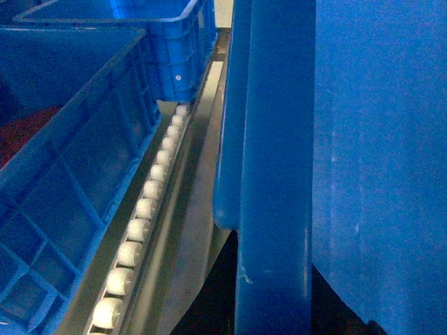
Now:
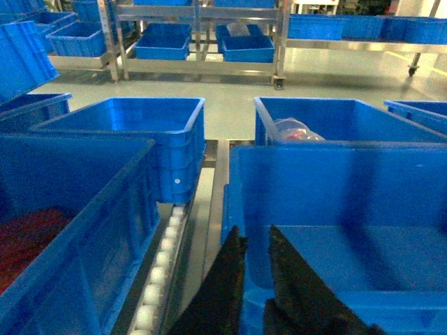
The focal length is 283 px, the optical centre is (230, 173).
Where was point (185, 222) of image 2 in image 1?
[188, 122]
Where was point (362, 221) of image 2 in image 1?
hidden
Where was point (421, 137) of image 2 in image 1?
out of view
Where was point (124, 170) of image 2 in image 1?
[108, 66]
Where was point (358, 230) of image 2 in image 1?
hidden
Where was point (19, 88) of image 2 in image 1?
out of view
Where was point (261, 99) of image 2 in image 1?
out of view
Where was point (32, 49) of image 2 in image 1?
out of view
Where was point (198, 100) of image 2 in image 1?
out of view
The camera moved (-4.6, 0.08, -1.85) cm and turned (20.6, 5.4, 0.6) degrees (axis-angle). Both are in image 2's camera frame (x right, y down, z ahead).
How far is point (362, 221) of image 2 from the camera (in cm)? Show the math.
In image 1: hidden, so can't triangulate
Depth by eye: about 53.9 cm
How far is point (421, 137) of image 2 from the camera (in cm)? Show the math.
In image 1: out of view, so can't triangulate
Depth by eye: about 60.5 cm
